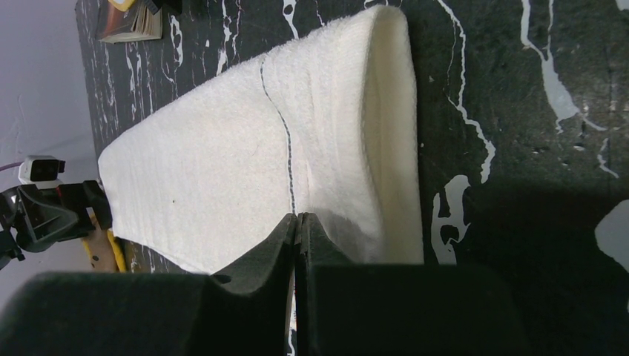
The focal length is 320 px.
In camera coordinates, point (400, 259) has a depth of 12.1 centimeters.
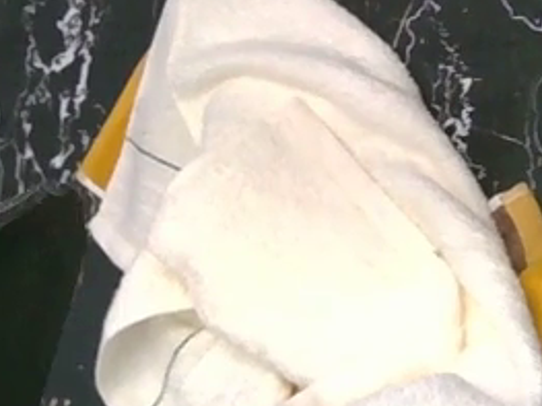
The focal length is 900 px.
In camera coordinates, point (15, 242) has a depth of 12.9 centimeters.
